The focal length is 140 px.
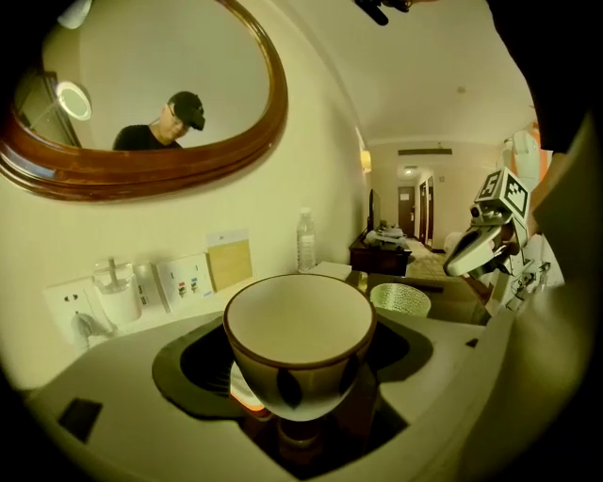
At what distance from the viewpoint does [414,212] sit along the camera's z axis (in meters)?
3.50

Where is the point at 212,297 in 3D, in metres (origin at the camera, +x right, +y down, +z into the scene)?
(-0.172, 0.120, 0.252)

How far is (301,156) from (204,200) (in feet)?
1.34

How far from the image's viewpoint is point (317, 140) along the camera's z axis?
0.61m

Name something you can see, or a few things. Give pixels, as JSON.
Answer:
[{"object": "cup", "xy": [300, 324]}]

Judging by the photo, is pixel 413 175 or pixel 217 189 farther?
pixel 413 175

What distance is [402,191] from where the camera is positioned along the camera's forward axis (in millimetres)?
3422

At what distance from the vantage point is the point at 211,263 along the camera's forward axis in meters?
0.25

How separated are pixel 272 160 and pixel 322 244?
1.478 ft

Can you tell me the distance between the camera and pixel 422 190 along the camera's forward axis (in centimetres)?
322.9

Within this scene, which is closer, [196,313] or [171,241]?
[171,241]

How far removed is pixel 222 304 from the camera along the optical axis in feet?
0.89

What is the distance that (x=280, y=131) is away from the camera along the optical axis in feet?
1.19

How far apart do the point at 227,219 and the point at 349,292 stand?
27.1 cm

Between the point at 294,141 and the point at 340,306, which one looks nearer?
the point at 340,306

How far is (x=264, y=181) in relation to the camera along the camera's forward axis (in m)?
0.36

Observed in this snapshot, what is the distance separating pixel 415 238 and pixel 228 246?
5105 millimetres

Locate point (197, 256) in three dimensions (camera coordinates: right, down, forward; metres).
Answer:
(-0.180, 0.032, 0.225)
